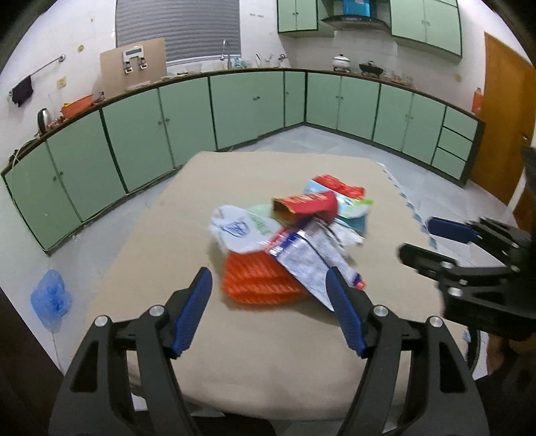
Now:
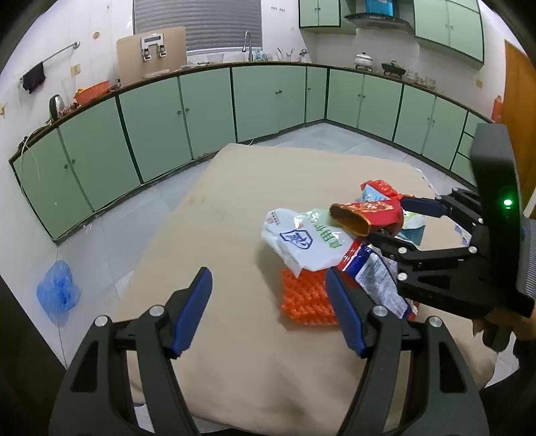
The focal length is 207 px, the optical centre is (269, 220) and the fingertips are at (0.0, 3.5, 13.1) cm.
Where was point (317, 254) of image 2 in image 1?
[250, 241]
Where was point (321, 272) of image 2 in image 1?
[250, 255]
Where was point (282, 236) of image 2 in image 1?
[222, 227]
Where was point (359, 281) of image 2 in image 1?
[283, 263]
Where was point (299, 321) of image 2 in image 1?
[236, 299]
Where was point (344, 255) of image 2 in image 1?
[272, 241]
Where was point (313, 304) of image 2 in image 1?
[245, 283]
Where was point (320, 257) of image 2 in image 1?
[251, 243]
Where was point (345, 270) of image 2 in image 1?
[272, 254]
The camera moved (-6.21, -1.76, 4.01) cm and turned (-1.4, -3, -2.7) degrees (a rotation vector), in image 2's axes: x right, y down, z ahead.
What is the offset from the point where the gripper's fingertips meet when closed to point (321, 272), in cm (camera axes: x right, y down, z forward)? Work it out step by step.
Match in image 1: (250, 255)
Lens distortion: small
With the camera's turn undone = (250, 255) rotated by (1.4, 3, 2.7) degrees = (259, 249)
Shift in x = 259 − 321 = -62 px
Pixels from centre = 259 − 269 = -10 px
Depth = (focal length × move right − pixels from centre × move ahead) / shift = (207 × (-6.21) − (-10) × 4.01) / (-62) = (-1285.47 − (-40.1)) / (-62) = -1245.37 / (-62) = 20.1 cm
Right of the camera ≈ 5.3 cm
Down from the camera ≈ 5.3 cm
From the fingertips = (right, down, depth) − fingertips = (5.3, 5.3, 20.1) − (0.0, 3.5, 13.1) = (5.3, 1.8, 7.0) cm
Is that point where the fingertips would close? no
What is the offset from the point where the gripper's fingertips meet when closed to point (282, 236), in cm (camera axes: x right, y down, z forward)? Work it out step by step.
Match in image 1: (222, 227)
Lens distortion: small
With the camera's turn undone = (222, 227) rotated by (1.4, 3, 2.7) degrees = (233, 220)
Shift in x = 233 − 282 = -49 px
Pixels from centre = 233 − 269 = -36 px
Depth = (focal length × move right − pixels from centre × move ahead) / shift = (207 × (-6.21) − (-36) × 4.01) / (-49) = (-1285.47 − (-144.36)) / (-49) = -1141.11 / (-49) = 23.3 cm
Right of the camera = (x − centre x) × depth / focal length = (282 − 269) × 23.3 / 207 = 1.5 cm
Down from the camera = (y − centre y) × depth / focal length = (236 − 220) × 23.3 / 207 = 1.8 cm
From the fingertips = (right, down, depth) − fingertips = (1.5, 1.8, 23.3) − (0.0, 3.5, 13.1) = (1.5, -1.7, 10.2) cm
Is that point where the fingertips would close? no
